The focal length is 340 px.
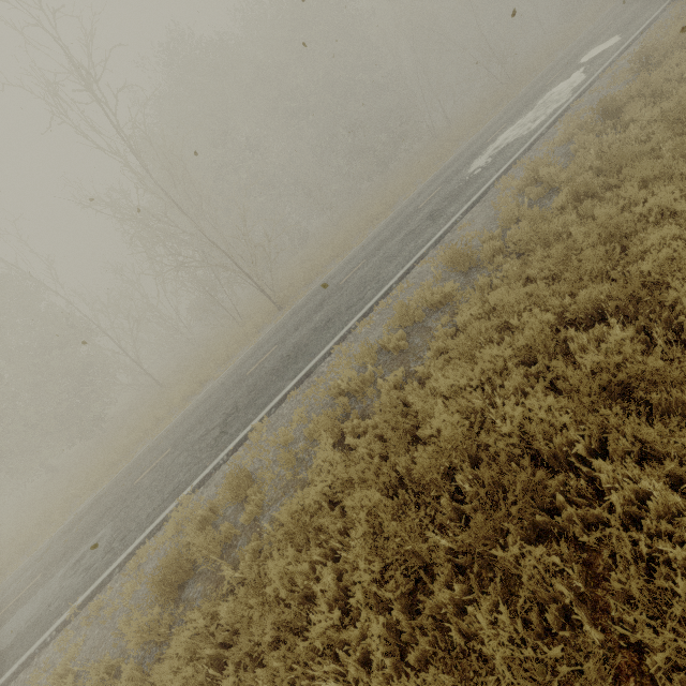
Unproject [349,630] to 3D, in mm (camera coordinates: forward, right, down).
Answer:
(3480, 71, 2920)

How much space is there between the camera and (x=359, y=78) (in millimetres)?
28594

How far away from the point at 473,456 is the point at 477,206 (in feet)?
30.1

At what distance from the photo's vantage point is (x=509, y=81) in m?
26.8

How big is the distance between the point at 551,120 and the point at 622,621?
591 inches

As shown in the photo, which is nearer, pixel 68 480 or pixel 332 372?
pixel 332 372

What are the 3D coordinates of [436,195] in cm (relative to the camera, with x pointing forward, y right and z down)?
(1434, 392, -616)

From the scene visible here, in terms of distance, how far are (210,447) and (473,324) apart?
7.70 metres

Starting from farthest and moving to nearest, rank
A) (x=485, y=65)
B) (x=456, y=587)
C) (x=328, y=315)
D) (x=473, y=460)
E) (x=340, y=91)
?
1. (x=340, y=91)
2. (x=485, y=65)
3. (x=328, y=315)
4. (x=473, y=460)
5. (x=456, y=587)

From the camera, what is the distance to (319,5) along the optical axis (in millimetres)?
26797

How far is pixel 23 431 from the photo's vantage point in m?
20.1

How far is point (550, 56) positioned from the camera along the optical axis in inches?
989

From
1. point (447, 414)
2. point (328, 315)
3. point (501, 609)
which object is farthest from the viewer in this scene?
point (328, 315)

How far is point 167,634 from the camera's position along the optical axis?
17.8 ft

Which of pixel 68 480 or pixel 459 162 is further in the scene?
pixel 68 480

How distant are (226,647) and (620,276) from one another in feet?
24.4

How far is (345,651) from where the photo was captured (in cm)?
361

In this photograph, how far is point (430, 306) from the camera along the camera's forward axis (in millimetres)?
7605

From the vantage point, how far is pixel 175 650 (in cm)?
480

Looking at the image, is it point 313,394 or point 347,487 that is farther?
point 313,394

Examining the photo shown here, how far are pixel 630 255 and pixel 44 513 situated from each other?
2289 cm

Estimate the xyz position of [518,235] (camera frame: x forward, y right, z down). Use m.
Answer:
(7.36, 3.76, -2.31)
